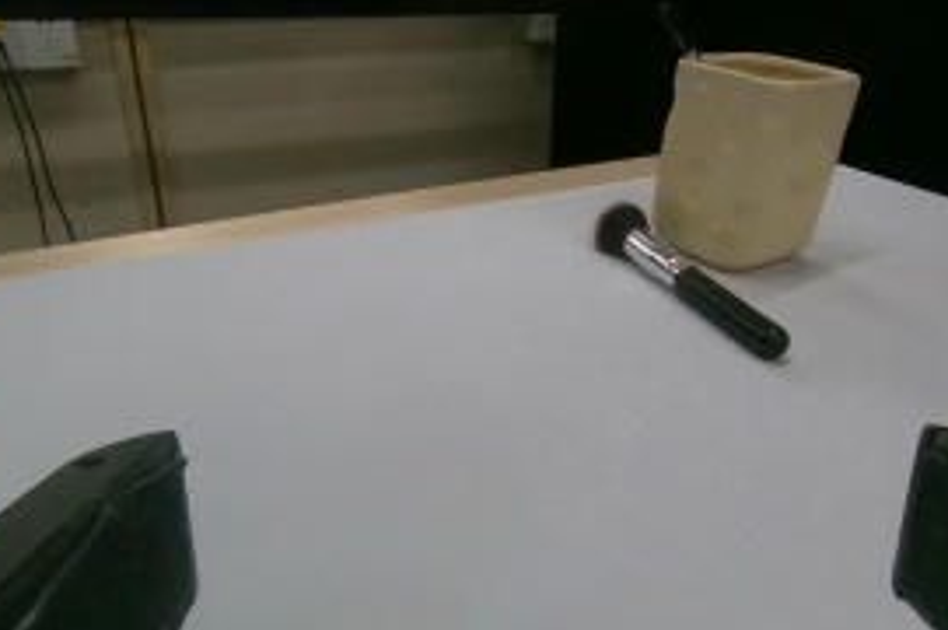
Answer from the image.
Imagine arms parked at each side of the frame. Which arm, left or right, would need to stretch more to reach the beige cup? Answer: left
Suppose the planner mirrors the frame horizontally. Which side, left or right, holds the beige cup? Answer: left
